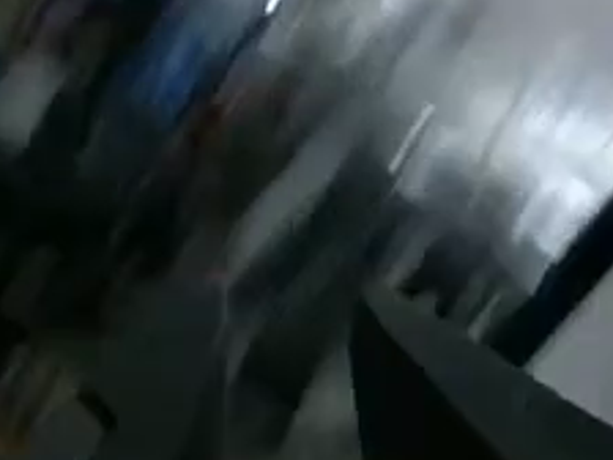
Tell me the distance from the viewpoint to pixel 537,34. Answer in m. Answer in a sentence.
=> The depth of pixel 537,34 is 2.385 m.
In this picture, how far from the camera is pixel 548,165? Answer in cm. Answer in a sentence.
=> Pixel 548,165 has a depth from the camera of 236.5 cm.
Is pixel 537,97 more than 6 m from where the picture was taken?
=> no
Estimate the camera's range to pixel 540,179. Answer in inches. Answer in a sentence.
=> From the lens, pixel 540,179 is about 93.1 in away.
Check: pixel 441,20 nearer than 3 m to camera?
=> yes
